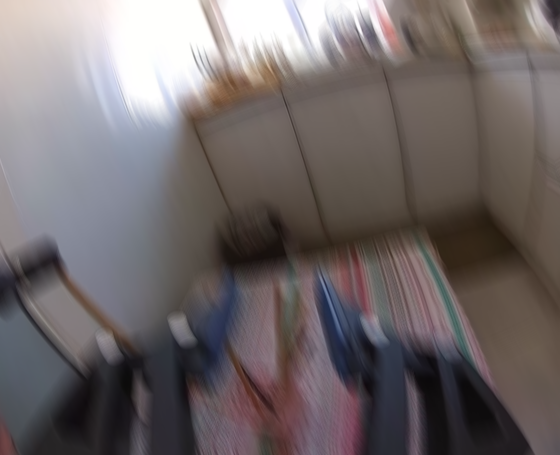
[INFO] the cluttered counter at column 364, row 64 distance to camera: 0.73 metres
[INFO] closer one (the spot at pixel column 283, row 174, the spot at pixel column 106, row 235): the spot at pixel column 106, row 235
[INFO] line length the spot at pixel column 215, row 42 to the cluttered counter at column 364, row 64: 1.12 metres
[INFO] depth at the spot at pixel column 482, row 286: 0.65 metres
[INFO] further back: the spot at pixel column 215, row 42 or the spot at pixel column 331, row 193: the spot at pixel column 215, row 42
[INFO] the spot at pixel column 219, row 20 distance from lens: 1.20 metres
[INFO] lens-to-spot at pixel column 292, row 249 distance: 1.21 metres
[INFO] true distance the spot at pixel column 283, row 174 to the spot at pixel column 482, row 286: 0.90 metres
